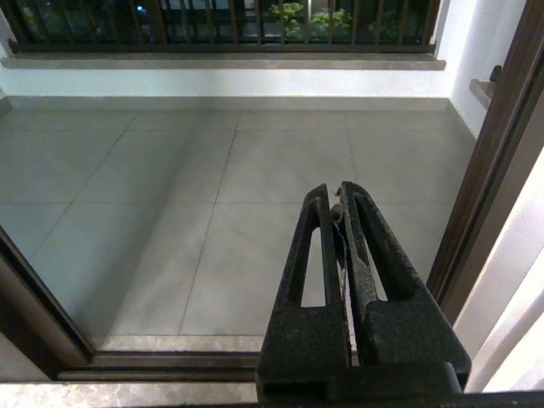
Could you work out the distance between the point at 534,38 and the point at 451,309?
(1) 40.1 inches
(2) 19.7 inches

(2)

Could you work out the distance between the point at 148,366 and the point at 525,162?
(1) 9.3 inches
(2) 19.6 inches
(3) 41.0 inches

(3)

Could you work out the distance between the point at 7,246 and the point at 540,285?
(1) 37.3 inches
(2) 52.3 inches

(1)

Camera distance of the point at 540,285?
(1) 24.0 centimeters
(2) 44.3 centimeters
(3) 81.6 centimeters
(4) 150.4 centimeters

(2)

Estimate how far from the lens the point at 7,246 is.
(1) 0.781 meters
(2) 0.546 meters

(1)

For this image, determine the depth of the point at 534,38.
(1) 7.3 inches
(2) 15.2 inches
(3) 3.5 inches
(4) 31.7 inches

(2)

